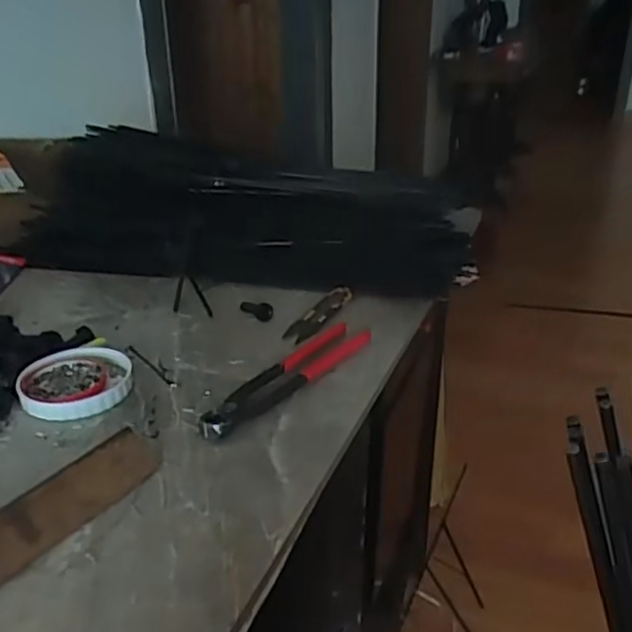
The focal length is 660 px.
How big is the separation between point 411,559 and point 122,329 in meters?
0.978

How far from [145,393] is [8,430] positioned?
0.351ft

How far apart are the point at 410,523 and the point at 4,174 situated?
969mm

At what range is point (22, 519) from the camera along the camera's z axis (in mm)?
399

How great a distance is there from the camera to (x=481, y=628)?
129.4 centimetres

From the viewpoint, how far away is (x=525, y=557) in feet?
4.798

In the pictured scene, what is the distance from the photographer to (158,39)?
140.6 cm

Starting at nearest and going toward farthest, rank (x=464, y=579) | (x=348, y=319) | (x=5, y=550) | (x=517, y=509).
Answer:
1. (x=5, y=550)
2. (x=348, y=319)
3. (x=464, y=579)
4. (x=517, y=509)

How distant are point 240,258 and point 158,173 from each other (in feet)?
0.602

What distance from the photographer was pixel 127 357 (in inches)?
23.48

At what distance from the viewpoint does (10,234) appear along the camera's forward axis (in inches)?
35.83

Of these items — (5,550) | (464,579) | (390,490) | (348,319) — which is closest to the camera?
(5,550)

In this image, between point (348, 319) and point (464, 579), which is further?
point (464, 579)

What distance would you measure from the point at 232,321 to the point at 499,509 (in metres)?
1.226

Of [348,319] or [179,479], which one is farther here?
[348,319]

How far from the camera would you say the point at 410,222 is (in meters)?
0.796

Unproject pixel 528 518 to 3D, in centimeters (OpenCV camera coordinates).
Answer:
(53.5, 51.1, 167.2)

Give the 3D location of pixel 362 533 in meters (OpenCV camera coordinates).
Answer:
(0.066, 0.309, 0.944)

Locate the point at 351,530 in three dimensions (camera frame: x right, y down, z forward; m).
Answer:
(0.050, 0.303, 0.938)

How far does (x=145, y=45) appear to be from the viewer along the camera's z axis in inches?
54.97

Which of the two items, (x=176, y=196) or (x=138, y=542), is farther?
(x=176, y=196)

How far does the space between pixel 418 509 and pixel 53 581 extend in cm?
104.9

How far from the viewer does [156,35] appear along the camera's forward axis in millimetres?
1393
